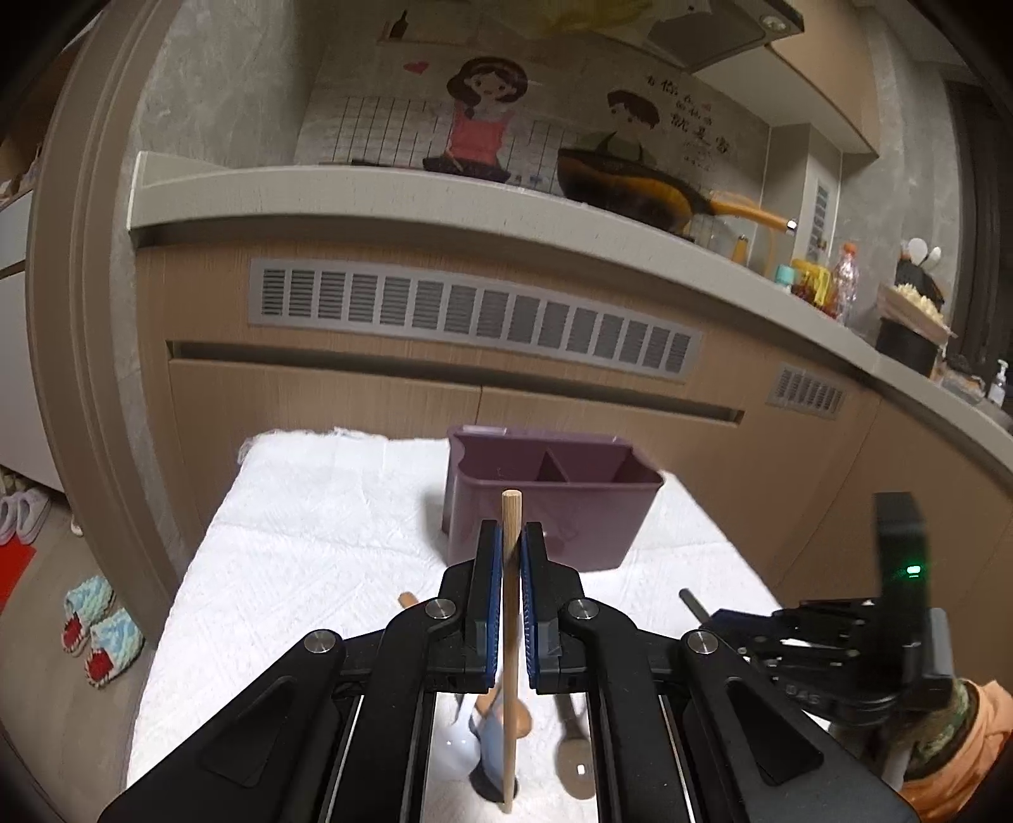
Before I pick it up, is the long grey vent @ column 339, row 295 wider than 200 millimetres? (yes/no) no
Depth of the long grey vent @ column 339, row 295 from the viewer? It's roughly 394 millimetres from the lens.
need distance the spoon @ column 575, row 758 to the long grey vent @ column 339, row 295 approx 483 millimetres
